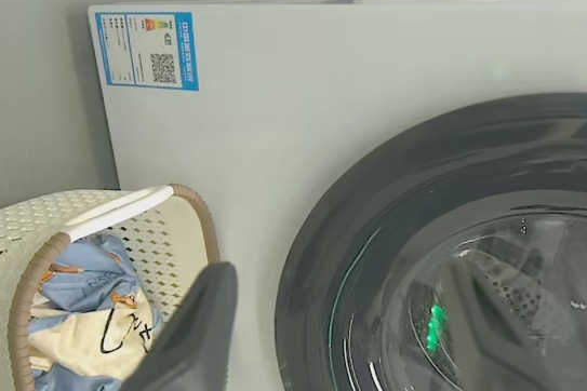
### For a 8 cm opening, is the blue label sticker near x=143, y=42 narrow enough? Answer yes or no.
yes

